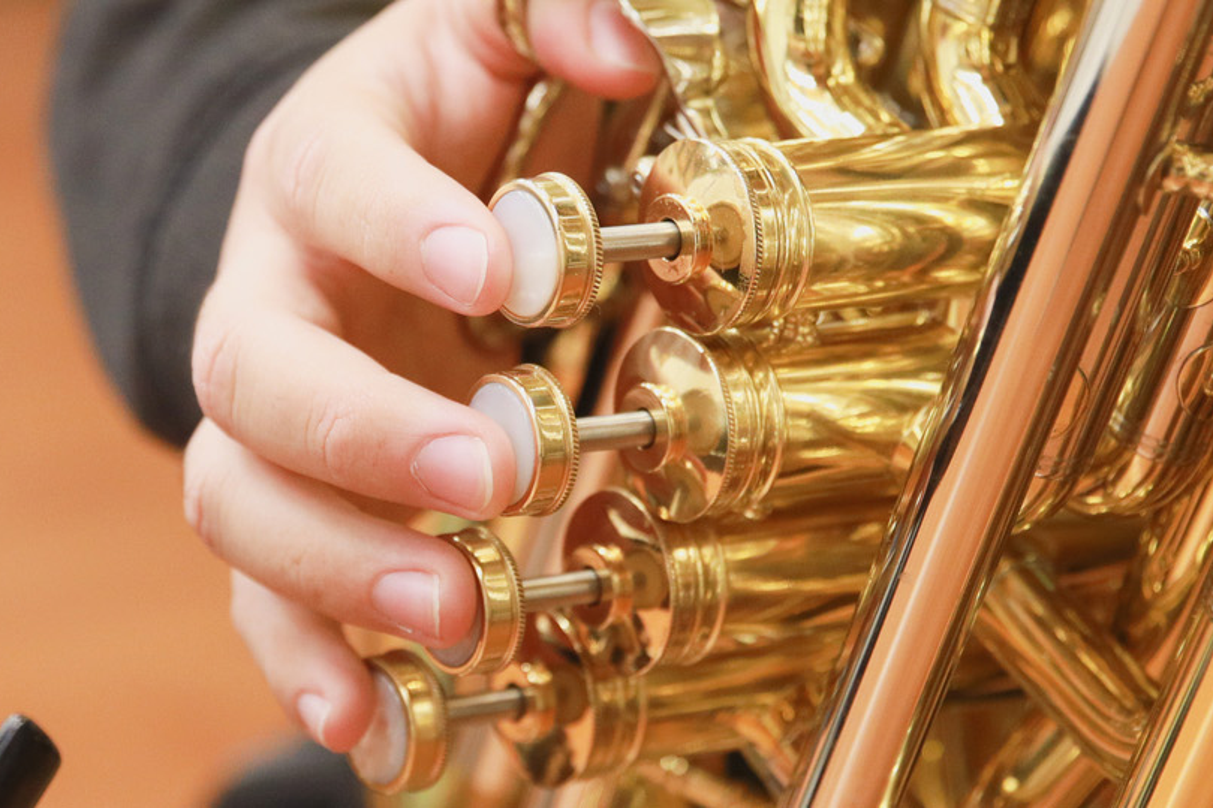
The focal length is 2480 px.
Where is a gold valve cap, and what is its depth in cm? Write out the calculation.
Position in the image: (701, 424)
Edges: (673, 329), (724, 513)
Apparent size = √((724 - 673)² + (513 - 329)²) = 191 px
True size ≈ 3.2 cm
Depth = focal length × true size / apparent size = 2480 × 3.2 / 191 = 41.5 cm
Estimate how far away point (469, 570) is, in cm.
43.9
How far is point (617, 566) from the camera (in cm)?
44.4
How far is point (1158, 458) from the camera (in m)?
0.404
